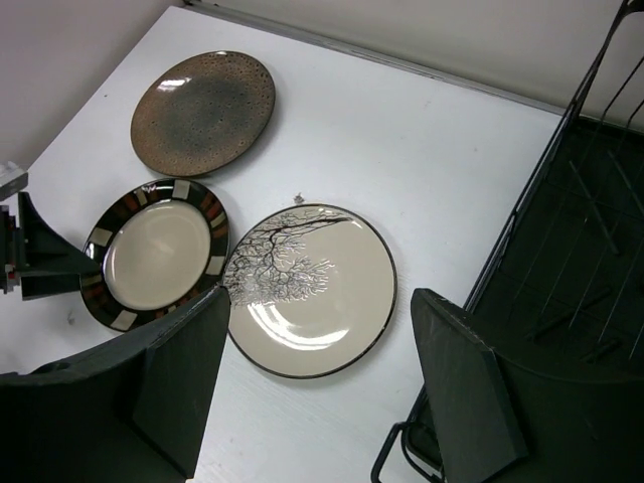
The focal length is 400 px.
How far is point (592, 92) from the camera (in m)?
0.426
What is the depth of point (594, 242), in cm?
41.9
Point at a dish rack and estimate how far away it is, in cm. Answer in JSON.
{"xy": [559, 284], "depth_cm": 41.0}
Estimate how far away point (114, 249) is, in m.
0.564
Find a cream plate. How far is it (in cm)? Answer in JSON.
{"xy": [309, 277], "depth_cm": 48.8}
